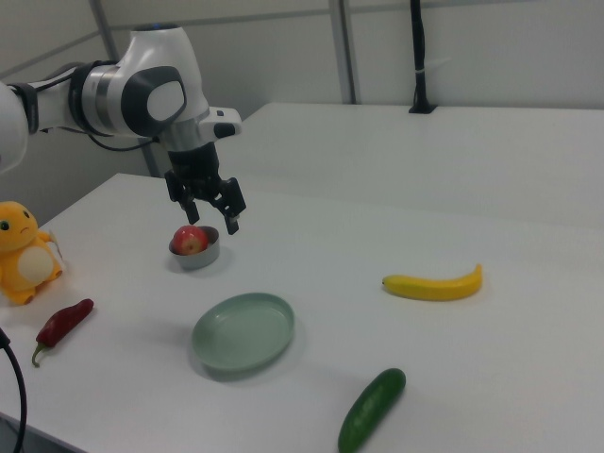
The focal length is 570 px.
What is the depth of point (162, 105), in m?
0.774
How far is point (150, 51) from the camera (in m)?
0.779
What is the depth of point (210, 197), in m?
0.937
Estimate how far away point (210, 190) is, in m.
0.933
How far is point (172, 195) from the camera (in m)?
1.002
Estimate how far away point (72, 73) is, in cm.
79.5
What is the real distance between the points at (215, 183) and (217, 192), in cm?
2.7
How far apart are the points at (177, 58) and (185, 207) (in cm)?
28.6
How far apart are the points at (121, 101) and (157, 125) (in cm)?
5.7
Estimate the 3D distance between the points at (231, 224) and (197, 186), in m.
0.084
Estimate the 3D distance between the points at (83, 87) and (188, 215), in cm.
30.6
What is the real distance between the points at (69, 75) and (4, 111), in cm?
23.4
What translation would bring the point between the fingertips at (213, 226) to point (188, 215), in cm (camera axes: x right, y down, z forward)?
-4.6, -2.0, 0.6
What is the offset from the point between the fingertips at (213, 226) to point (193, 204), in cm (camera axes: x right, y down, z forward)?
-3.7, -4.0, 1.0
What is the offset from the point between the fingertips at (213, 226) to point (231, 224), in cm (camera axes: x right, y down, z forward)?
3.7, -0.5, -4.4
